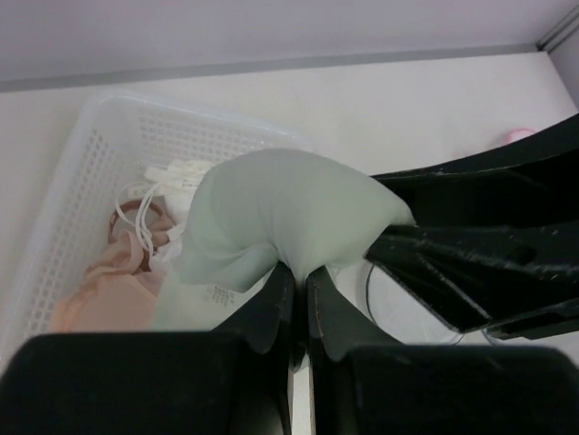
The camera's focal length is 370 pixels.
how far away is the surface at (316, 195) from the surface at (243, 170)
1.5 inches

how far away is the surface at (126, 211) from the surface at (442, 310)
15.7 inches

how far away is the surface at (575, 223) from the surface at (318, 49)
22.9 inches

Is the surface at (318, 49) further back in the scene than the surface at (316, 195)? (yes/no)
yes

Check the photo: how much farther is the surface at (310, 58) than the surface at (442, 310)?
18.0 inches

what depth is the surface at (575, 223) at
4.9 inches

